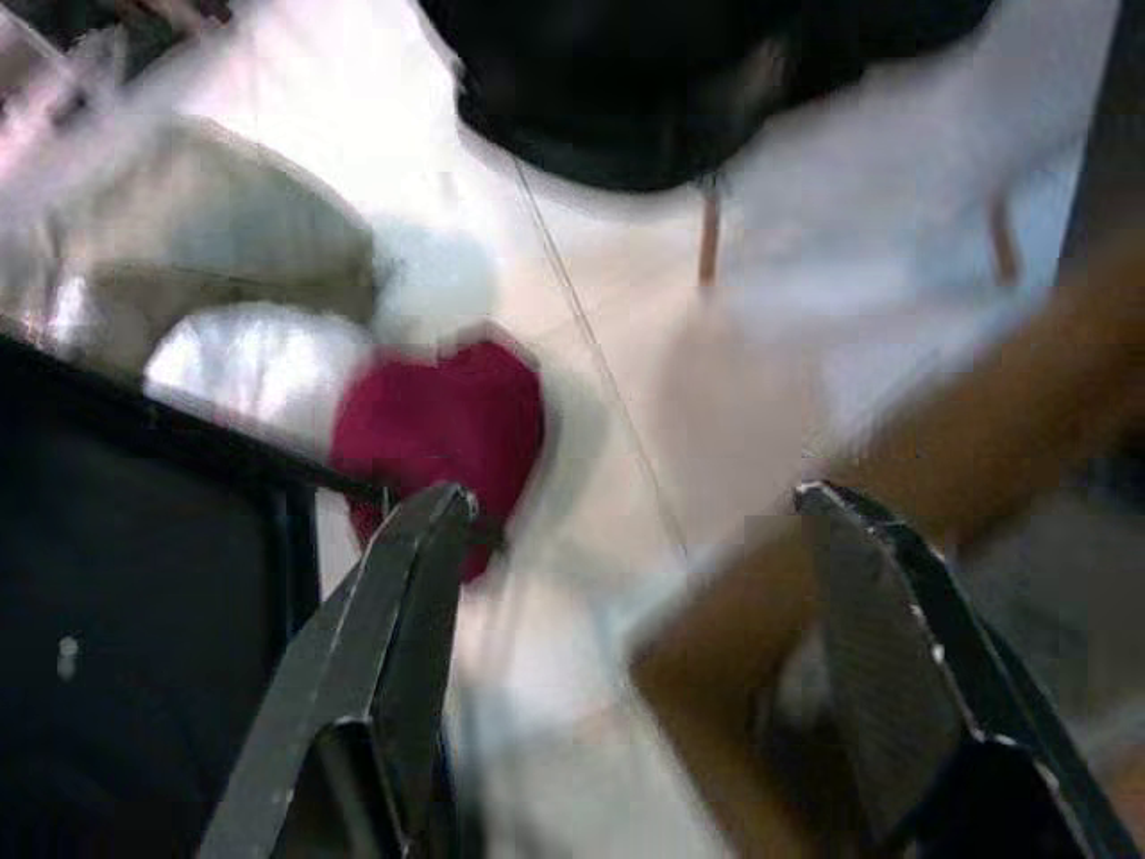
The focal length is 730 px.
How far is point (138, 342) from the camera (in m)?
0.942
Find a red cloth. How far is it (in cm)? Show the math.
Location: (458, 419)
Edge pixels: (347, 392), (541, 444)
Span in pixels = sqrt((541 - 347)^2 + (444 - 392)^2) = 201 px
Real span ≈ 25.4 cm
Distance from the camera = focal length * real span / span in pixels = 730 * 25.4 / 201 = 92.2 cm
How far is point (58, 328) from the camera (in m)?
0.932
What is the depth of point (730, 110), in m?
0.458
